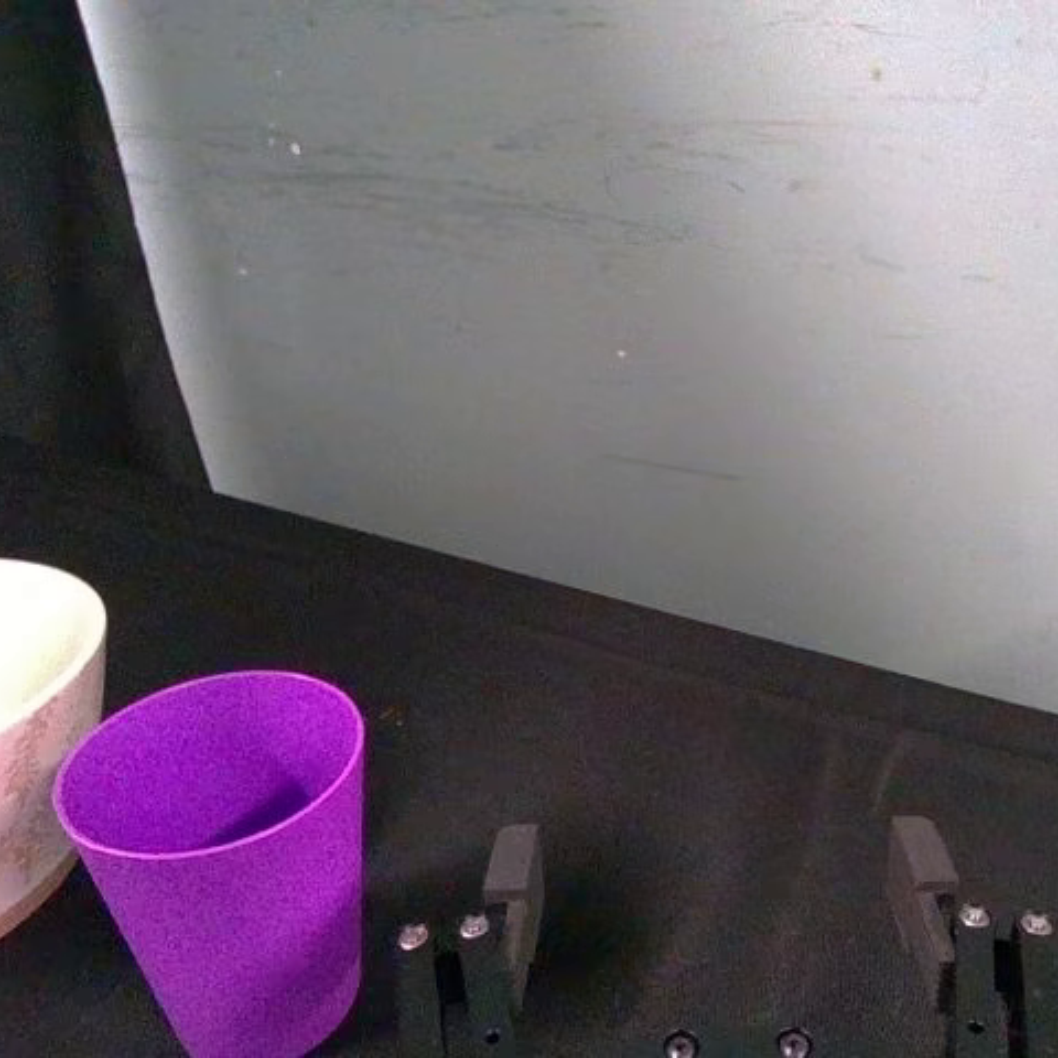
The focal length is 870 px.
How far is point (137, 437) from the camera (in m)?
0.821
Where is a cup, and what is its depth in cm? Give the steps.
Pixel: (27, 622)
Edges: (28, 563), (28, 915)
Size in pixels = 915 - 563 = 352 px
Physical size ≈ 10.9 cm
Distance = focal length · physical size / size in pixels = 870 · 10.9 / 352 = 26.9 cm
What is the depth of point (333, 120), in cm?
73.9
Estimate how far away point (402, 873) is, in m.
0.284
